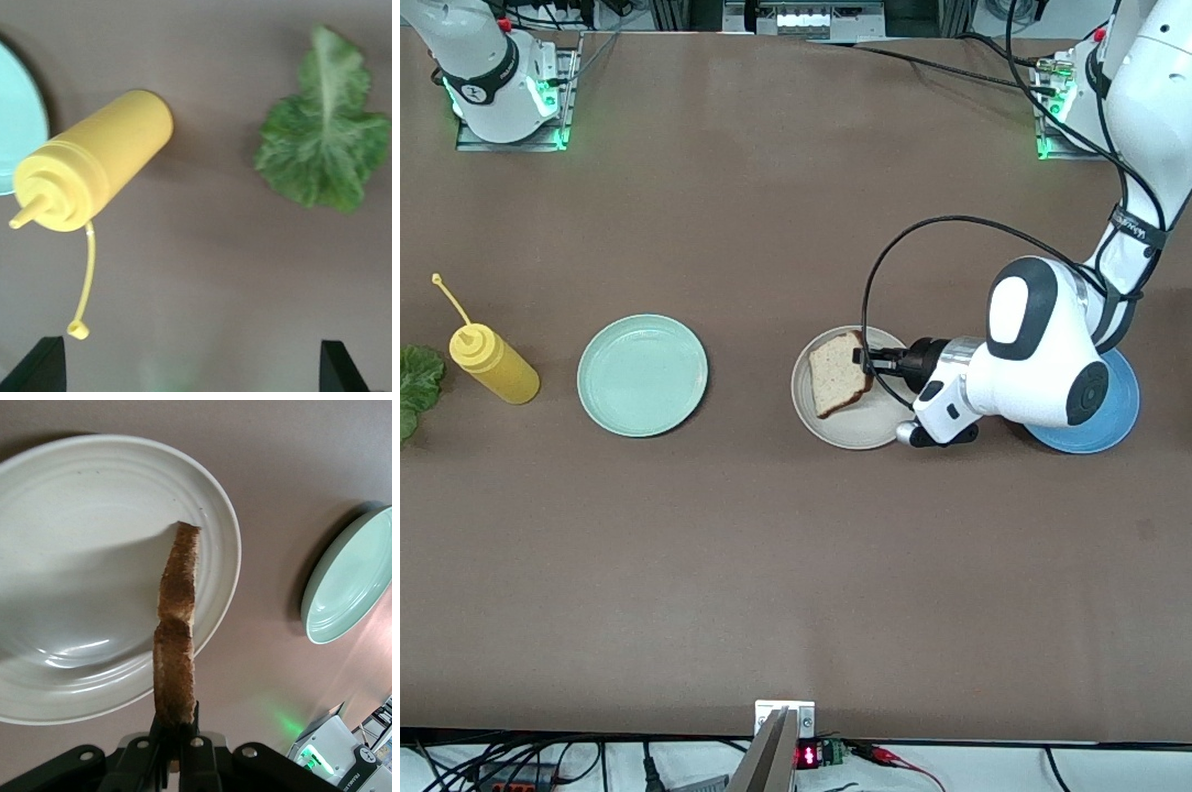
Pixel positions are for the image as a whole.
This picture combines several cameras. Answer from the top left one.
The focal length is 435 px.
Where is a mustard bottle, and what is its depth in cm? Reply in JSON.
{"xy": [95, 160], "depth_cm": 30.8}
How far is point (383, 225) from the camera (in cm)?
43.1
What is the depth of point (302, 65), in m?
0.370
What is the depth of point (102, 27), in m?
0.406
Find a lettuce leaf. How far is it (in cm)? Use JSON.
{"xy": [325, 137], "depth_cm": 38.6}
